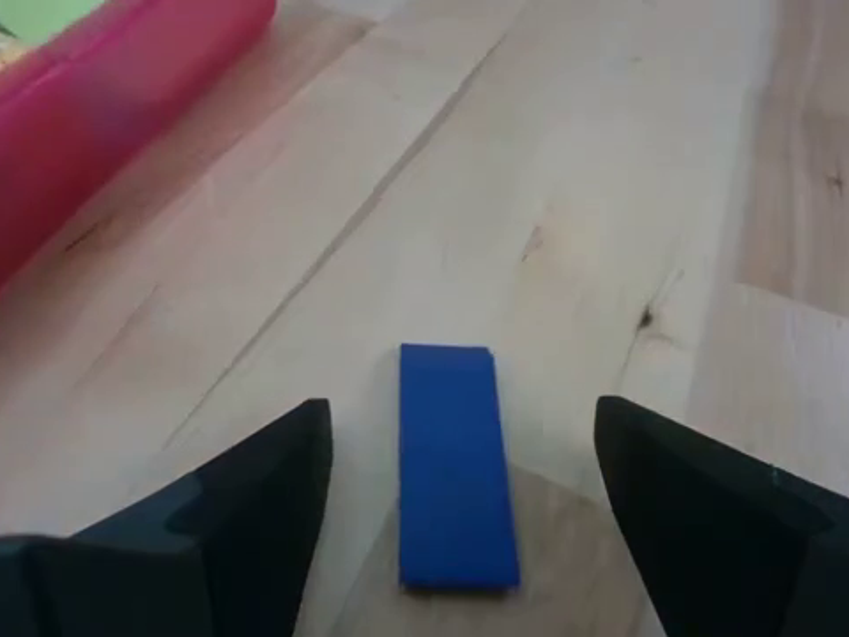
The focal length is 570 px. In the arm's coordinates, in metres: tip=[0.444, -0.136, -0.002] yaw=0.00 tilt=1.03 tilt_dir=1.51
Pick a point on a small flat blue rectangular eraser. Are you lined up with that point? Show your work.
Small flat blue rectangular eraser: pixel (457, 464)
Spot straight below the gripper: (457, 430)
Gap right in the picture ≈ 0.000 m
Gap up in the picture ≈ -0.007 m
Picture right, in the arm's axes = (cos(yaw), sin(yaw)) = (cos(0.00), sin(0.00)) = (1.000, 0.000)
Picture up, in the arm's axes = (-sin(yaw), cos(yaw)) = (0.000, 1.000)
Move = gap right * picture right + gap up * picture up = 0.000 * (1.000, 0.000) + (-0.007) * (0.000, 1.000) = (0.000, -0.007) m
Goal = tip + move = (0.444, -0.136) + (0.000, -0.007) = (0.444, -0.143) m
Distance to move = sqrt(0.000^2 + (-0.007)^2) = 0.007 m
Lined up (within 0.02 m)? 0.007 < 0.02, so yes
